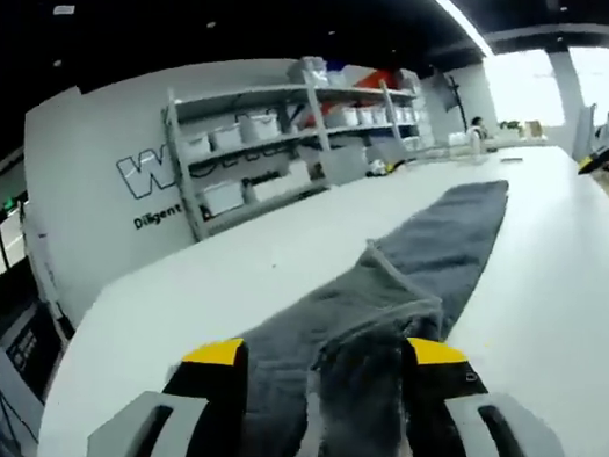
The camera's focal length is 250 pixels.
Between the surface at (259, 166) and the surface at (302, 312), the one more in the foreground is the surface at (302, 312).
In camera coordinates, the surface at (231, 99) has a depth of 2.17 meters.
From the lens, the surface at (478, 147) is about 0.90 meters away.
